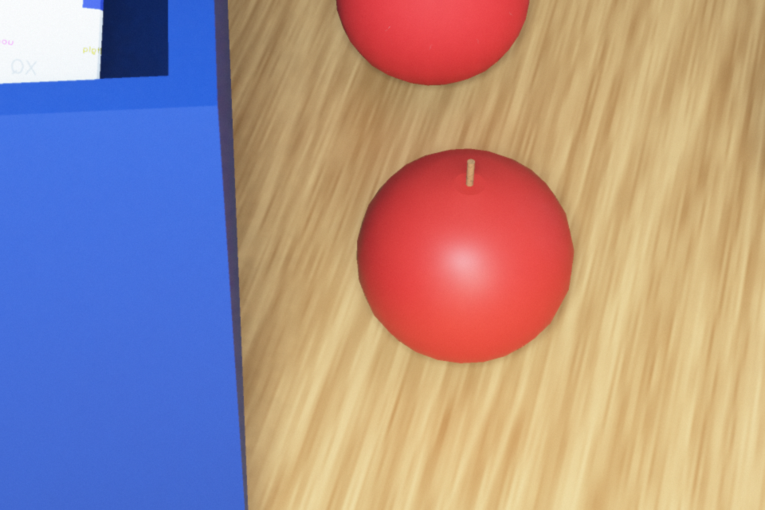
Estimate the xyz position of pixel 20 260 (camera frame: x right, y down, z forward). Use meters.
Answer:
(-0.088, 0.001, 0.451)

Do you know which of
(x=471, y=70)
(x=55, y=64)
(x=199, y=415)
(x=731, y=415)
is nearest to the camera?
(x=55, y=64)

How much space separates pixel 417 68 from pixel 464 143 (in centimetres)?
3.5

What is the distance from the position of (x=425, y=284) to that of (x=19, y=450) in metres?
0.162

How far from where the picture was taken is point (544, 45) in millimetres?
776

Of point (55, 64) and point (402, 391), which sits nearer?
point (55, 64)

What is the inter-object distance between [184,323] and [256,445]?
165mm

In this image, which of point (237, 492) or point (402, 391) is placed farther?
point (402, 391)

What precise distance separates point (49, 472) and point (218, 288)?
0.087 meters

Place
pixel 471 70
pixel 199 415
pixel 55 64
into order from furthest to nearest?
1. pixel 471 70
2. pixel 199 415
3. pixel 55 64

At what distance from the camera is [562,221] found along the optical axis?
24.78 inches

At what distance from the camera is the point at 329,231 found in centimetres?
70.0

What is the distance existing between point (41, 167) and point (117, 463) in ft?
0.372

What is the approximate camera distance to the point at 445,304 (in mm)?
612

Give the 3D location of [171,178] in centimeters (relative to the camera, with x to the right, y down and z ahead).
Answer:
(-4.9, -1.8, 43.5)

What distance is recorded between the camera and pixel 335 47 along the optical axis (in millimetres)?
774

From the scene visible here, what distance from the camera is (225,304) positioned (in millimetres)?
468

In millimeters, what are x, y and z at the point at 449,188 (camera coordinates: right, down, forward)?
(22, -22, 618)

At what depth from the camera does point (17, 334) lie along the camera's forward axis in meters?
0.470

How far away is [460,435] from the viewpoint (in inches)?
24.95

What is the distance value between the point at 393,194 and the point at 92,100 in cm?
21.8

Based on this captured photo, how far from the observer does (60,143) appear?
424 millimetres

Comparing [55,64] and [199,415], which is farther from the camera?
[199,415]
